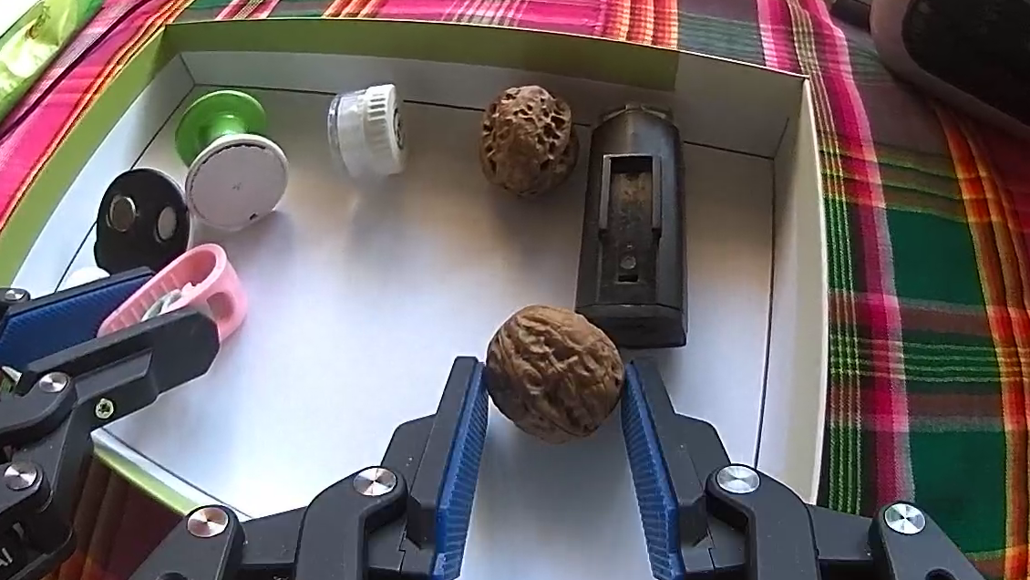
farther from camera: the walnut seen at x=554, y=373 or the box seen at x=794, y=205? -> the box
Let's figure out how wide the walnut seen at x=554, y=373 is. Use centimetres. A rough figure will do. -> 3 cm
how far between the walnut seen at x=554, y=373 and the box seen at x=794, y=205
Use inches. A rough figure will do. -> 3 in
